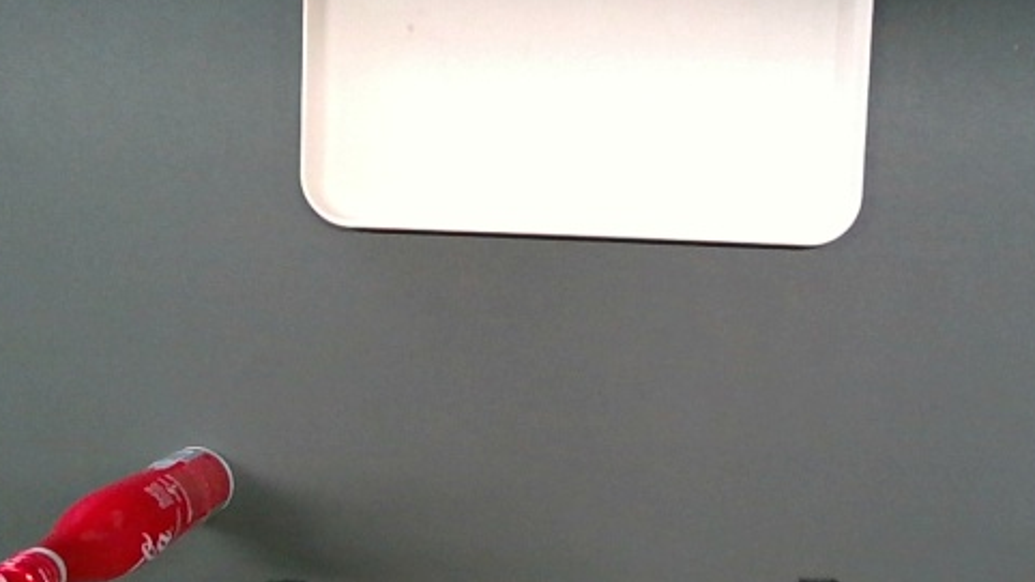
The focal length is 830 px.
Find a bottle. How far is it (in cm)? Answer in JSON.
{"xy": [125, 522], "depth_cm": 47.0}
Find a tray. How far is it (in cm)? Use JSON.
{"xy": [578, 31], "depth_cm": 55.4}
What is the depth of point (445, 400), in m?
0.576
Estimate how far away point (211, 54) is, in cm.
55.3
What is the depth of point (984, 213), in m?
0.570
